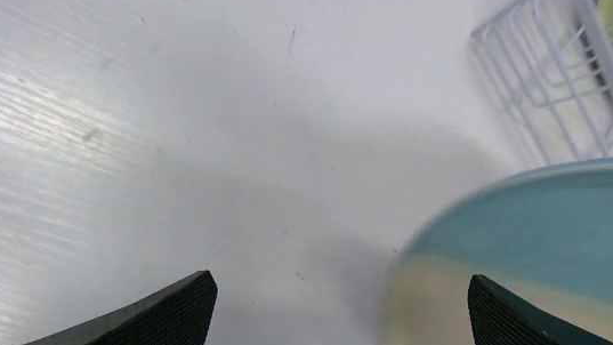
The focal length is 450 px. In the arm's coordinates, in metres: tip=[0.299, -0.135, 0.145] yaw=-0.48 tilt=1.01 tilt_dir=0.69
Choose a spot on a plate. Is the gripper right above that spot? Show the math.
Plate: at (587, 259)
Going straight down, the gripper lands at: (229, 259)
Error right in the picture ≈ 0.080 m
Error up in the picture ≈ 0.007 m
Picture right, in the arm's axes = (cos(yaw), sin(yaw)) = (cos(-0.48), sin(-0.48)) = (0.887, -0.462)
Picture up, in the arm's axes = (-sin(yaw), cos(yaw)) = (0.462, 0.887)
Move = error right × picture right + error up × picture up = 0.080 × (0.887, -0.462) + 0.007 × (0.462, 0.887) = (0.074, -0.031) m
New position = tip + move = (0.299, -0.135) + (0.074, -0.031) = (0.373, -0.166) m
Length of the move = √(0.074² + (-0.031)²) = 0.080 m
Lined up (within 0.02 m)? 0.080 ≥ 0.02, so no
